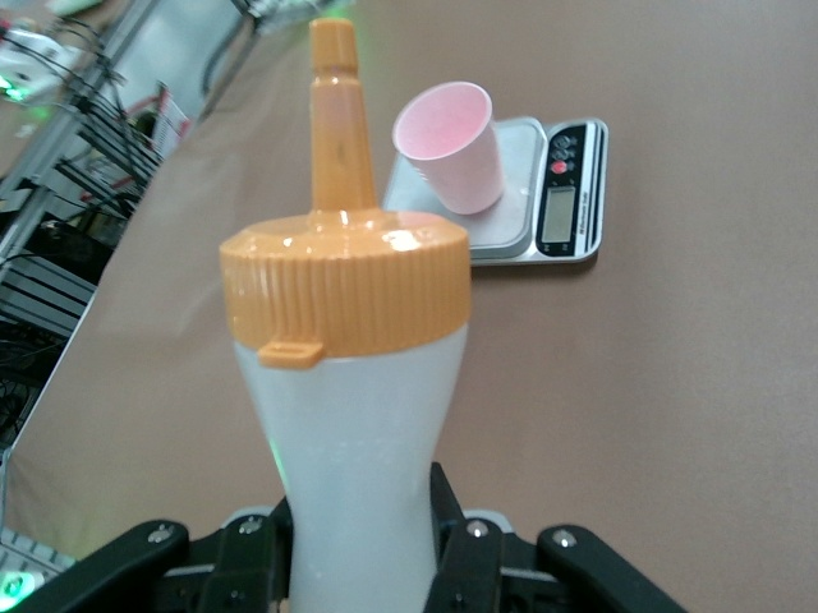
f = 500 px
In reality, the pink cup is 6.8 centimeters wide.
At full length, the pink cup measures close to 10.0 centimeters.
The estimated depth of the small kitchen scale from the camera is 40.9 centimeters.
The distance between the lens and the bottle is 7.9 centimeters.
